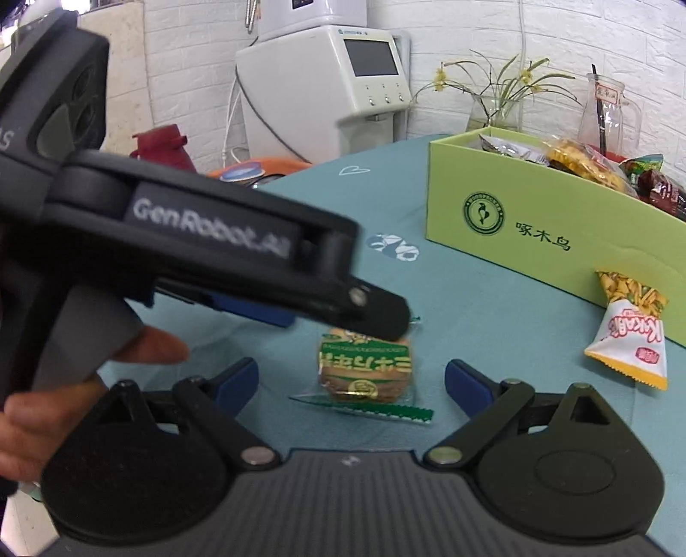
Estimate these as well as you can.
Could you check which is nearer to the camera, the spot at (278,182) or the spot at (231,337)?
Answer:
the spot at (231,337)
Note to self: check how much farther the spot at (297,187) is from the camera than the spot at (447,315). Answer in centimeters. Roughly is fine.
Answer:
about 21 centimeters
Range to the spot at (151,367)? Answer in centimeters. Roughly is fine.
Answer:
about 17 centimeters
